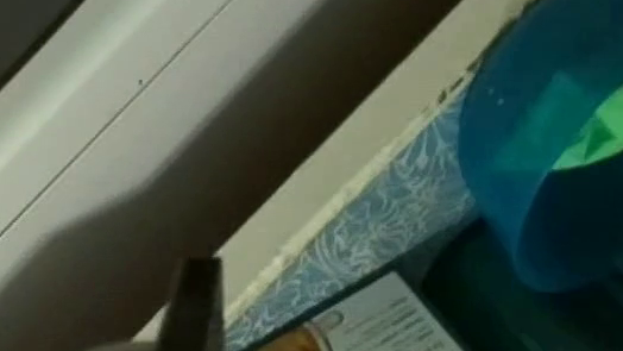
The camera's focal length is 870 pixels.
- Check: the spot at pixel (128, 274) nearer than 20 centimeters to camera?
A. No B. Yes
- A.
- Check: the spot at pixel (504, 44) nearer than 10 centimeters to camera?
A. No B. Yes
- A.
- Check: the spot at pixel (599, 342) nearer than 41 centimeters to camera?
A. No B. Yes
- B.
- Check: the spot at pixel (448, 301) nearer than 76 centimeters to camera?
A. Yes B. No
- A.
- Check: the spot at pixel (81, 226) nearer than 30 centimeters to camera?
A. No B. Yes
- A.
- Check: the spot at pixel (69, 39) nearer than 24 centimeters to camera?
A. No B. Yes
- A.
